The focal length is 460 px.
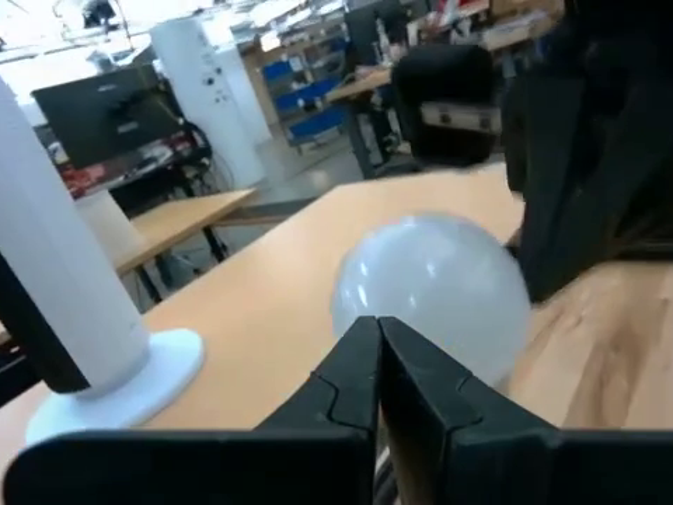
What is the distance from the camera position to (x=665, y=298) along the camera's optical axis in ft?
1.672

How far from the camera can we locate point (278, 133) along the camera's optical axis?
5.565 meters

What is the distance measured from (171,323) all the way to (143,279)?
1.713 meters

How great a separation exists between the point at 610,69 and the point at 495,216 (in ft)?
2.350

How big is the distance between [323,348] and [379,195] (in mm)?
663

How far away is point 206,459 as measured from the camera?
0.111ft

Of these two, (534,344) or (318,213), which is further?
(318,213)

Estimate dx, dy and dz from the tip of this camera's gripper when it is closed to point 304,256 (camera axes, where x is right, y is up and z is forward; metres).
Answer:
(-0.081, 0.012, 0.910)

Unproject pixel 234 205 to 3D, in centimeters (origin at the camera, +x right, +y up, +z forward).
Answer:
(-38.2, 17.6, 170.6)

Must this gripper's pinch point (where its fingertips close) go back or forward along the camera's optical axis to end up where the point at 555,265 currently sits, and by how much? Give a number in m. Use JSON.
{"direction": "forward", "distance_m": 0.038}

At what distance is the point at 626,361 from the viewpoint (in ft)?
1.472

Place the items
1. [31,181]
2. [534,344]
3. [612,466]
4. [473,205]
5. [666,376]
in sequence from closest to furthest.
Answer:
[612,466] < [666,376] < [534,344] < [31,181] < [473,205]

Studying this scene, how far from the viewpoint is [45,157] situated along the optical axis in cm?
63.8

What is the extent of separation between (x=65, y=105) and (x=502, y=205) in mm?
2274

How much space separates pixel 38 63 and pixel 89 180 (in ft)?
7.494

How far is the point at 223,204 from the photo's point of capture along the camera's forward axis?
1740mm

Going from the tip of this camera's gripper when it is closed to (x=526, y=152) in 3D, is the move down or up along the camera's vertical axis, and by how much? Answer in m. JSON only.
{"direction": "up", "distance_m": 0.061}

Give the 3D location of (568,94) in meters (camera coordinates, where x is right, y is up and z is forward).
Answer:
(0.084, 0.057, 0.164)

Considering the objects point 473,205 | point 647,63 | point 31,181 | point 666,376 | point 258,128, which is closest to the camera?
point 647,63

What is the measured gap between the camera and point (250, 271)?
41.14 inches

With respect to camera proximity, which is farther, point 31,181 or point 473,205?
point 473,205

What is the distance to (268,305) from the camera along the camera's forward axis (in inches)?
33.54

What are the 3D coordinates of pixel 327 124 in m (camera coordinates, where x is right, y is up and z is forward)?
(-0.111, 1.527, 5.424)

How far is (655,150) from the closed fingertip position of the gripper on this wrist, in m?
0.112

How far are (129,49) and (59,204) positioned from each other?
439.4cm

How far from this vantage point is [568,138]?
0.161 metres
